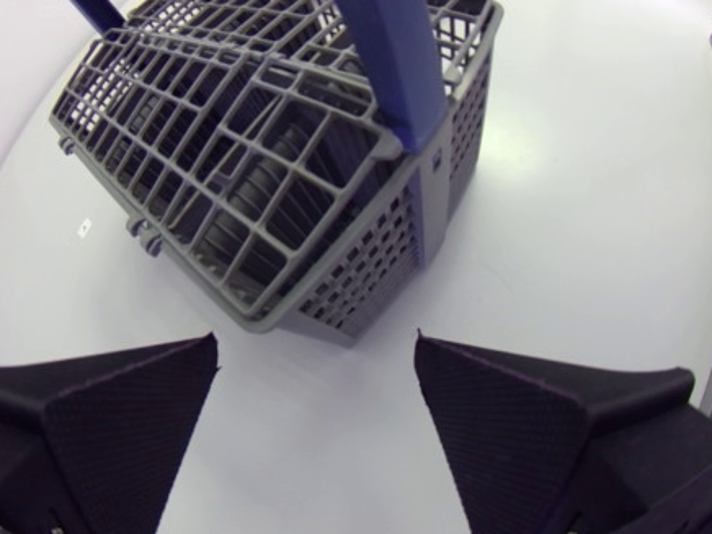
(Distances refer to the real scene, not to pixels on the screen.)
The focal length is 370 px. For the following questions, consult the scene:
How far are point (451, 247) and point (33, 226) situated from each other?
439 mm

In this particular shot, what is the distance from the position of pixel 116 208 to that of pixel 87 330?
11.2cm

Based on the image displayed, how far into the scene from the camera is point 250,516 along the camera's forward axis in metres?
0.185

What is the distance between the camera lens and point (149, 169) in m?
0.123

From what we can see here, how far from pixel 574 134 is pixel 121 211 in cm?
36.5

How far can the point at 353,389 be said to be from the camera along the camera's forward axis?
7.82 inches

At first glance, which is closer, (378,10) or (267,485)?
(378,10)

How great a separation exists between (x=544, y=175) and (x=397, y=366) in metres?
0.149

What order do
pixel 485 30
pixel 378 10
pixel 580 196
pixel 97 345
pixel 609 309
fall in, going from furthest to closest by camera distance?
1. pixel 97 345
2. pixel 580 196
3. pixel 609 309
4. pixel 485 30
5. pixel 378 10

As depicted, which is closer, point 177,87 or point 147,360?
point 147,360

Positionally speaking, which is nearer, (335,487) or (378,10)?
(378,10)

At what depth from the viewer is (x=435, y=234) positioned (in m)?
0.177

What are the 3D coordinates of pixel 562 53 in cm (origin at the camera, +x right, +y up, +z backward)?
(17.7, 17.2, -23.5)

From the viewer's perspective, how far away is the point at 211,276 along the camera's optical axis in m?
0.102

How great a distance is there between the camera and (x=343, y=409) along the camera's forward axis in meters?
0.197

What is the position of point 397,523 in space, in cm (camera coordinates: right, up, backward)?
(2.7, -14.3, -17.1)

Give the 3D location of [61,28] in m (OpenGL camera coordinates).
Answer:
(-0.485, 0.403, -0.374)

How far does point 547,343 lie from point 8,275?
53.1 centimetres

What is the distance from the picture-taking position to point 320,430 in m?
0.195

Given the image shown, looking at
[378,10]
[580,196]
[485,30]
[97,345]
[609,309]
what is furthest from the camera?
[97,345]

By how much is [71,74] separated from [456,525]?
0.720m

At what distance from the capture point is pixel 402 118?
3.64 inches

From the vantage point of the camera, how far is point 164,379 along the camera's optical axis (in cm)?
7.3
